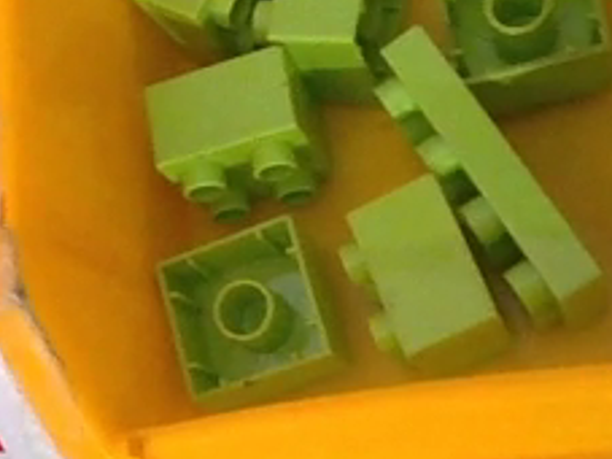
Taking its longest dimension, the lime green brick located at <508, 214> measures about 6.7 centimeters.
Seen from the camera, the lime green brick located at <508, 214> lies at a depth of 19.7 centimeters.
